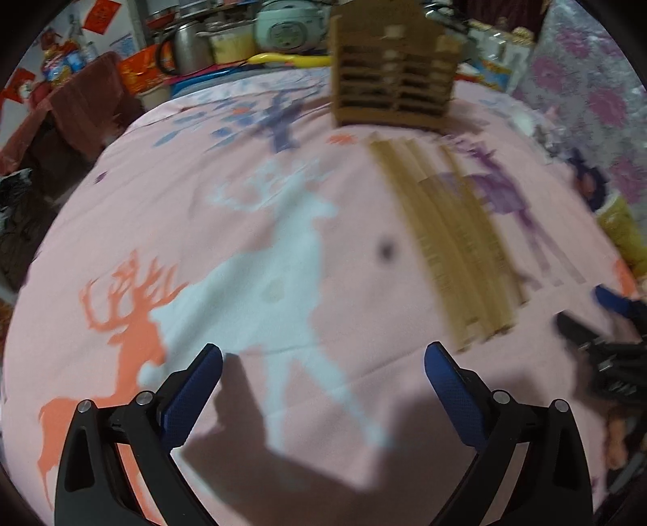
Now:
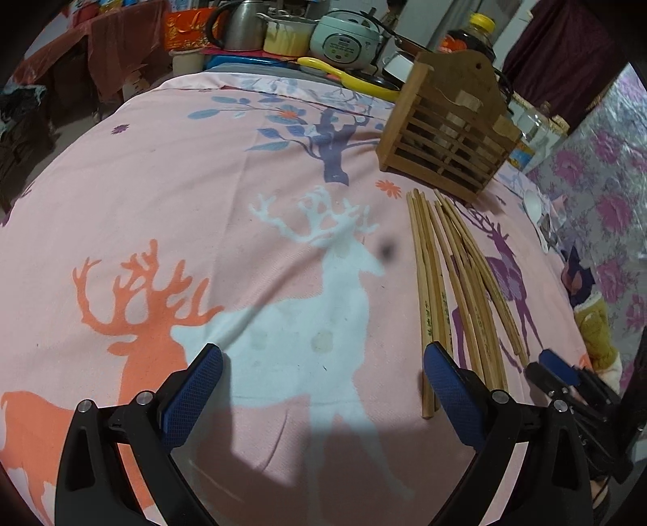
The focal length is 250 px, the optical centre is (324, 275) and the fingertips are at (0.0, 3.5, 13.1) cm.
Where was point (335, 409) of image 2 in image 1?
[290, 355]
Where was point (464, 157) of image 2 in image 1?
[414, 85]
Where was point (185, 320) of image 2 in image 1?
[160, 301]
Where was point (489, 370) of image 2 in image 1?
[492, 289]
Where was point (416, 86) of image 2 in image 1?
[335, 38]
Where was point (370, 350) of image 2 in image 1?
[327, 289]
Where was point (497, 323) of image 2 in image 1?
[497, 239]
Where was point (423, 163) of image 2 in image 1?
[374, 105]
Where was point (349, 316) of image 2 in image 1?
[300, 261]
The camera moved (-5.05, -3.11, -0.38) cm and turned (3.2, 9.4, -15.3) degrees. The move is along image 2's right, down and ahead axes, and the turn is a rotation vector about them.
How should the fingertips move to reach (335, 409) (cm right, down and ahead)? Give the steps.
Match in image 1: (290, 355)
Lens distortion: large, but it mostly cancels out here
Without the rotation = (290, 355) rotated by (-3.2, -9.4, 15.3) degrees = (223, 356)
Parallax in x = 223 - 335 = -112 px
Pixels from centre = 223 - 324 = -101 px
Depth = (focal length * move right - pixels from centre * move ahead) / parallax = (250 * (-5.05) - (-101) * (-0.38)) / (-112) = (-1262.5 - 38.38) / (-112) = -1300.88 / (-112) = 11.6 cm
Right of the camera ~ 0.5 cm
Down from the camera ~ 7.0 cm
Offset = (right, down, depth) - fingertips = (0.5, 7.0, 11.6) - (0.0, 3.5, 13.1) = (0.5, 3.5, -1.5) cm
Would the fingertips close on that exact spot? no
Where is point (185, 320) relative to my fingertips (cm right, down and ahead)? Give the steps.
Match in image 1: (160, 301)
Lens distortion: too large to triangulate
Depth ~ 11.4 cm
Right of the camera ~ -7.3 cm
Down from the camera ~ 2.3 cm
Offset = (right, down, depth) - fingertips = (-7.3, 2.3, 11.4) - (0.0, 3.5, 13.1) = (-7.3, -1.2, -1.7) cm
Would the fingertips close on that exact spot? no
